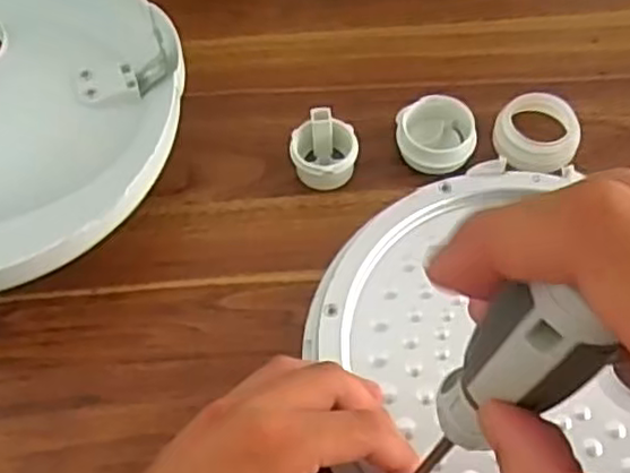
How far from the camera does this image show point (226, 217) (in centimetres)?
39.7

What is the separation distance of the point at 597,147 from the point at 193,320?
0.24 meters

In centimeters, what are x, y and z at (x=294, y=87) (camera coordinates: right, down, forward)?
(-1.2, -8.7, 44.0)

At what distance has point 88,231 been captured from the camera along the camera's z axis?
337 millimetres

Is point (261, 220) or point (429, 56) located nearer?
point (261, 220)

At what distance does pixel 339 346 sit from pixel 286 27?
22.1 centimetres

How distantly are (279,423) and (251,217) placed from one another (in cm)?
15.7

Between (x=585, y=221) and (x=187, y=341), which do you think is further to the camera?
(x=187, y=341)

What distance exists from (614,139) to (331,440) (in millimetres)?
256

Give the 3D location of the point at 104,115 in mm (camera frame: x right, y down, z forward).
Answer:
(-109, -63, 392)

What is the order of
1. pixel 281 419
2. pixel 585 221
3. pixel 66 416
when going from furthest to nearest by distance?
pixel 66 416 > pixel 281 419 > pixel 585 221

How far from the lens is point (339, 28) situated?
0.47m

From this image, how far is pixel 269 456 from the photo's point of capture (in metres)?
0.25

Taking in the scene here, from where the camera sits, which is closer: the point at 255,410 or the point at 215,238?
the point at 255,410

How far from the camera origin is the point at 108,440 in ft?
1.10

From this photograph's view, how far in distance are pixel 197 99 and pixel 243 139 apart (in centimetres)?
3.9

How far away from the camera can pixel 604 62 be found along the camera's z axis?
17.68 inches

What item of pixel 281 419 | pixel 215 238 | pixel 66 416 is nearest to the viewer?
pixel 281 419

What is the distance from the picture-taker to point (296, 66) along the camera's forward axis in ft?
1.47

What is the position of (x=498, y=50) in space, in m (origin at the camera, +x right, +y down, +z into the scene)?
(0.112, -0.114, 0.456)

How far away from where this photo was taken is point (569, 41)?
0.46m

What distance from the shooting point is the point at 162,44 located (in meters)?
0.39

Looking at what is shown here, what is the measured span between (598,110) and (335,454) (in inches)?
10.75
